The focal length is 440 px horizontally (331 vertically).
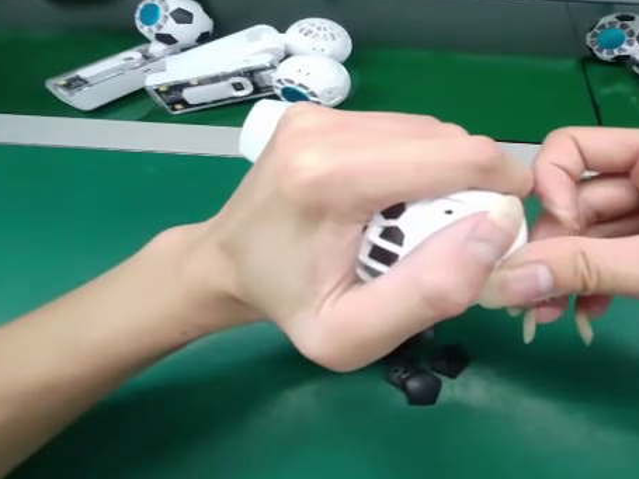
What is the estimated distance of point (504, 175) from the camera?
114mm

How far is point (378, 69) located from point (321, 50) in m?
0.103

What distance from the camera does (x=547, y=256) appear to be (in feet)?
0.387

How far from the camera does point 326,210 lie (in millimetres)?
110

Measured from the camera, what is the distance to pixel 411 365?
25.6cm

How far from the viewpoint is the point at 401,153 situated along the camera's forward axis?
105 mm

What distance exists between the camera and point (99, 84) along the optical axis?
1.311ft

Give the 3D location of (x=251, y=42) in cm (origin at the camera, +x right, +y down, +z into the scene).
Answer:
(-6.6, -23.1, 37.3)

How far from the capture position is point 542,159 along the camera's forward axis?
130 millimetres

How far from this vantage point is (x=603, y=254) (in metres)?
0.115

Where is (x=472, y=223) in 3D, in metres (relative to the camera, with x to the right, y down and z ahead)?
(0.036, -0.004, 0.103)

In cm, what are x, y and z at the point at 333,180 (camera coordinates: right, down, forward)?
(0.3, -1.8, 10.4)

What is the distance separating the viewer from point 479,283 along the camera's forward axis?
0.105 m
